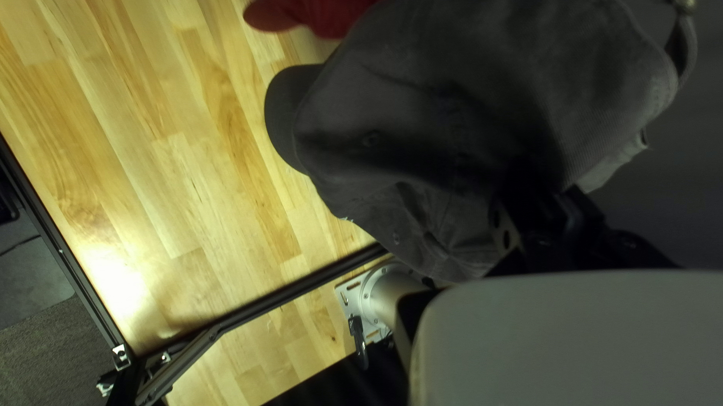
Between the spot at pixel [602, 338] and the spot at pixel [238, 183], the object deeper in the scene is the spot at pixel [238, 183].
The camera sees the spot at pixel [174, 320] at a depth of 59.5 centimetres.
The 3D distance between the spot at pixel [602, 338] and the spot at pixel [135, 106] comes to 63.0 centimetres.
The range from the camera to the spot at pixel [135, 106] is 55.9 centimetres.
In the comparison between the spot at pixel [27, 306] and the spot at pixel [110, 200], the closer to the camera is the spot at pixel [110, 200].
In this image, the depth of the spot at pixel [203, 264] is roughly 60.4 centimetres.
